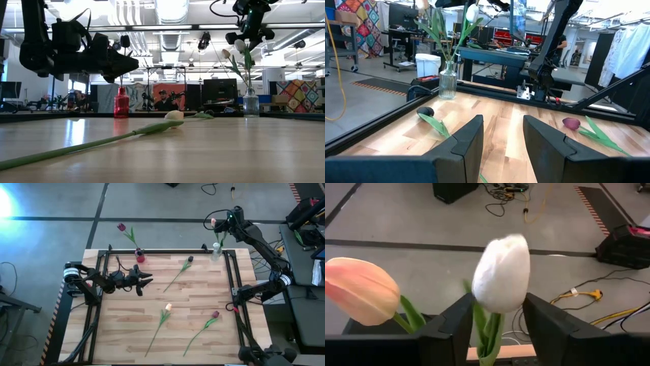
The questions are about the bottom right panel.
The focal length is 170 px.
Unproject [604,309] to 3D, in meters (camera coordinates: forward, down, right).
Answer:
(1.429, 0.318, 1.029)

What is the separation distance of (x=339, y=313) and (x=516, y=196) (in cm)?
228.8

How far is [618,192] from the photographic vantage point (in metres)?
2.65

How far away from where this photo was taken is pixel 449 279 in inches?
56.44

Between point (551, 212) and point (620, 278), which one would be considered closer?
point (620, 278)

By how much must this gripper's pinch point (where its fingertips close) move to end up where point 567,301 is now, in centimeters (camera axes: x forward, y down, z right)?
(132.5, 22.8, 68.9)

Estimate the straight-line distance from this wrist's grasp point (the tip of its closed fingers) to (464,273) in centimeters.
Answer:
139.1

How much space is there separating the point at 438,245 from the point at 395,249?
1.304ft

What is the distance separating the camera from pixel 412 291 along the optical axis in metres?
1.33

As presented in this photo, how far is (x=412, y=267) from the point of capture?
1457 millimetres

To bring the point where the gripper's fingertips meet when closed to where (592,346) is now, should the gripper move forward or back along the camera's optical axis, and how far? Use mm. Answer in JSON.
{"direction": "back", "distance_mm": 59}

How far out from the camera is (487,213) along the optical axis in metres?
2.00

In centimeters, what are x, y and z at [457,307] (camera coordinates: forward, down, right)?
(8.0, 1.7, -1.4)

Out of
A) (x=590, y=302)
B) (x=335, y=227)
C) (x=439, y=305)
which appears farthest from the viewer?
(x=335, y=227)

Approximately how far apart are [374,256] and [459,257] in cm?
76.0

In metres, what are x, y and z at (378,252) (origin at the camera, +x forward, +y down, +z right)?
(1.510, -0.188, -0.999)

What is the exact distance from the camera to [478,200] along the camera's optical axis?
7.010 feet

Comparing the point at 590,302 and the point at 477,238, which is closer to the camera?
the point at 590,302

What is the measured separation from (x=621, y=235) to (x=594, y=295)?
586mm

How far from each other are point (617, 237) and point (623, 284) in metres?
0.47

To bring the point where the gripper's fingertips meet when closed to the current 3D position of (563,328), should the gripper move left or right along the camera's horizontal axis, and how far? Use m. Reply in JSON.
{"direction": "right", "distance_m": 0.019}

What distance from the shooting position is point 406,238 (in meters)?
1.64

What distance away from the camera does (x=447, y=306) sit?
4.240 feet

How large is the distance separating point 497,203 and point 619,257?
4.884 ft

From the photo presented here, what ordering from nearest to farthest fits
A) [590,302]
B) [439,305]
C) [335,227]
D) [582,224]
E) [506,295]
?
[506,295], [439,305], [590,302], [335,227], [582,224]

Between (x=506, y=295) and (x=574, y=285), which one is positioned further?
(x=574, y=285)

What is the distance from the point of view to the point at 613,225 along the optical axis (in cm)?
213.0
